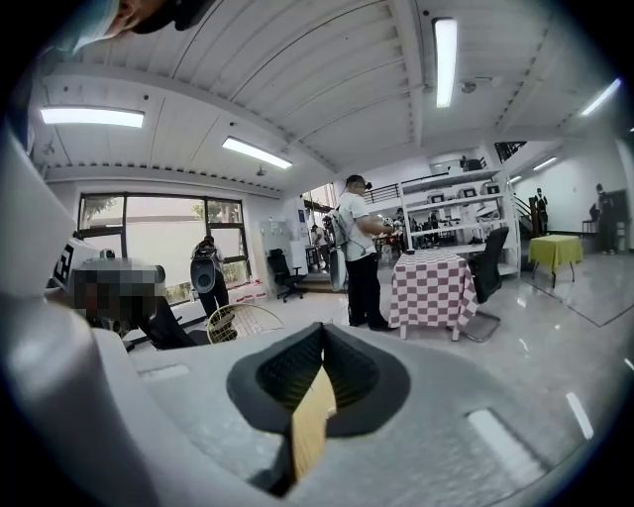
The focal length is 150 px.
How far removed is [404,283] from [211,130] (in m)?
3.181

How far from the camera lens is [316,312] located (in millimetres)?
2458

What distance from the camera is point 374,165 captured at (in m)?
3.149

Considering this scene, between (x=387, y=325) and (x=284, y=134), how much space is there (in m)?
3.069

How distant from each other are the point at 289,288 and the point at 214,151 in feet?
11.449

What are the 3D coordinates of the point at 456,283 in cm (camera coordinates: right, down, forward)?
(112.7, 27.0, 96.0)

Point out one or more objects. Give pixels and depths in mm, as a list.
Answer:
- checkered table (431,287): 1087 mm

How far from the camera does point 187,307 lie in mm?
2358

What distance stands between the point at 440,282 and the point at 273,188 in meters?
4.659

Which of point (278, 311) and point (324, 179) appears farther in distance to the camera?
point (324, 179)

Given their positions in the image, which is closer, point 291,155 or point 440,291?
point 440,291

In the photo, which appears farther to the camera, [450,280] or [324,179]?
[324,179]

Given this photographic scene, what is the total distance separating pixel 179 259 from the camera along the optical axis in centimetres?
265.2

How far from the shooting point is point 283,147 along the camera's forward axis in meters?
2.461

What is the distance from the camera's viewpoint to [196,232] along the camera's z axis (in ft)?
9.750

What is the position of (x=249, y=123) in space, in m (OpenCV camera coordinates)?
(-0.915, -1.677, 1.505)

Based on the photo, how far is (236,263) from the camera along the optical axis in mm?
3724

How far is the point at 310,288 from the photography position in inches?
146.16
